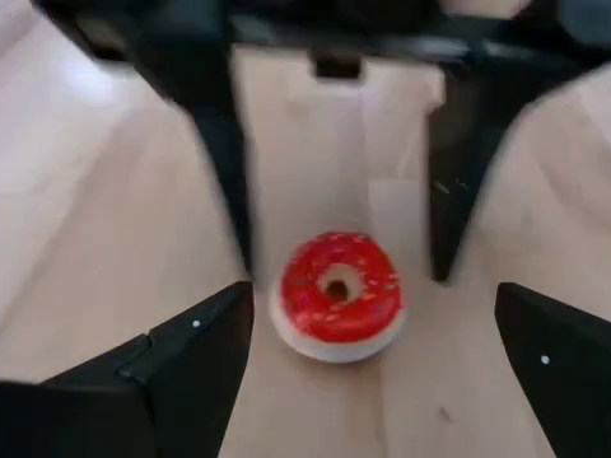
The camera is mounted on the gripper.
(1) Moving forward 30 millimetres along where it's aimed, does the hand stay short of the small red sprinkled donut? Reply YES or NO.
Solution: NO
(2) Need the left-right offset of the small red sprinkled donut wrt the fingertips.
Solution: My estimate is 12 millimetres left.
